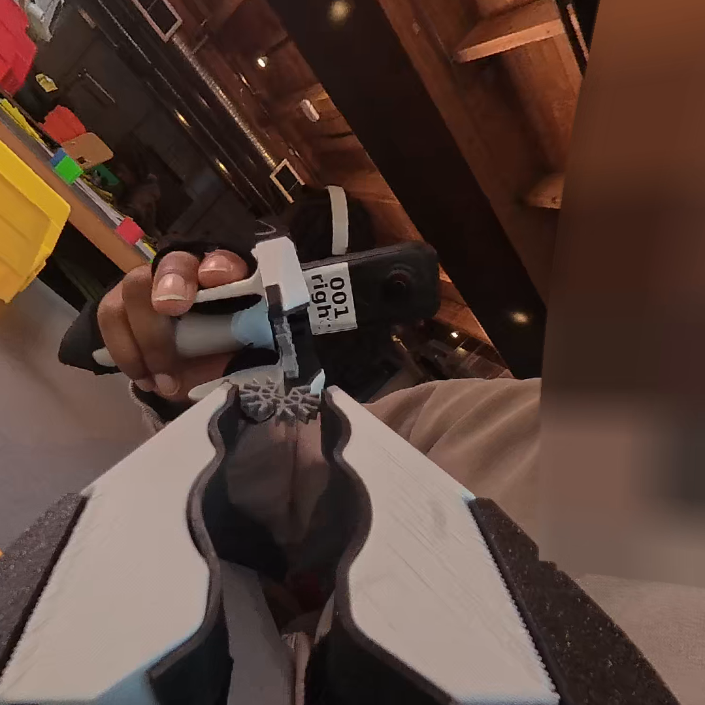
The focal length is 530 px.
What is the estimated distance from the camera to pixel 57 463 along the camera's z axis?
31.4 cm

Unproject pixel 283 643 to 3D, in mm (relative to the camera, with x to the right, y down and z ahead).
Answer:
(-52, 224, 363)

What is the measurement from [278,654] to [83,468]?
7.58 inches

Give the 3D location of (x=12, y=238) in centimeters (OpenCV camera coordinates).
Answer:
(-26.0, -8.2, 39.3)

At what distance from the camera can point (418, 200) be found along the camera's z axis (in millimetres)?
4695

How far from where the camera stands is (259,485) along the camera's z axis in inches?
17.18

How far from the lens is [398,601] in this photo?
0.07 m

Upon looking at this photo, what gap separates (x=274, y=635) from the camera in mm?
362

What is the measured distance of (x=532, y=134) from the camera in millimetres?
4634

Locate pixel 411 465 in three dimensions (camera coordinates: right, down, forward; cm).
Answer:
(1.1, 2.4, 10.4)

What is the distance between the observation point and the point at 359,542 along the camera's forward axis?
9.2 centimetres

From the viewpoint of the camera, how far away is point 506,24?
3861 mm

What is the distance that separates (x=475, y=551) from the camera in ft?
0.27
